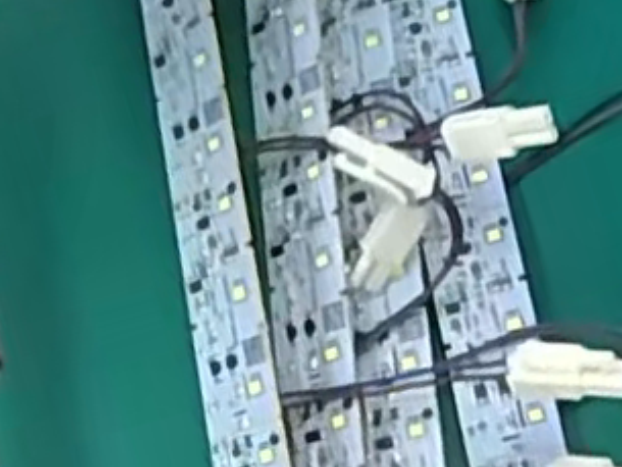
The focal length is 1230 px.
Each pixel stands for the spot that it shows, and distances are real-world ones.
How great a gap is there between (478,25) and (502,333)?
8.8 cm

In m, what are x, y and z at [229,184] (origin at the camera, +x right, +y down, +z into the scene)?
(-0.020, -0.012, 0.309)

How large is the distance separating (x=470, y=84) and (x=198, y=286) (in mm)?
91

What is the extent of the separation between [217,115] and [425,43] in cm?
6.2

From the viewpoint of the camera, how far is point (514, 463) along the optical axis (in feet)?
0.977

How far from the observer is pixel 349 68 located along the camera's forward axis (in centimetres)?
33.1

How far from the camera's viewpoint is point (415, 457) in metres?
0.292

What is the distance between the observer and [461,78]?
332mm

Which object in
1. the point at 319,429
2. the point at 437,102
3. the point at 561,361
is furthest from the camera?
the point at 437,102

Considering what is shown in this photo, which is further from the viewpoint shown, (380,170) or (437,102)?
(437,102)

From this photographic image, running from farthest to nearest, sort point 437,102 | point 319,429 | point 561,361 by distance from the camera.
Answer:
point 437,102
point 319,429
point 561,361

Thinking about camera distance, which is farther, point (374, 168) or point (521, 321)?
point (521, 321)

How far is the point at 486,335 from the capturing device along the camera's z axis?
0.309 m

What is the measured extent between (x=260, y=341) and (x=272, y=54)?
8.3cm

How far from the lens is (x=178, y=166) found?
322 millimetres

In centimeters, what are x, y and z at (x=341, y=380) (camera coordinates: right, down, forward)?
(0.7, 3.5, 29.2)

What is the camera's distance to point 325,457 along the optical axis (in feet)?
0.957

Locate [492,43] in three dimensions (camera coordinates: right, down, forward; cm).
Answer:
(4.9, -5.1, 33.6)

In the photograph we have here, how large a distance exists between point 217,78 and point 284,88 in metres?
0.019

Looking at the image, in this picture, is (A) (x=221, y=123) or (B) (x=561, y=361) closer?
(B) (x=561, y=361)

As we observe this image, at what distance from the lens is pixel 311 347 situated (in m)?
0.301

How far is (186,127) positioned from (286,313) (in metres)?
0.056

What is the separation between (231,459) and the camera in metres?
0.295
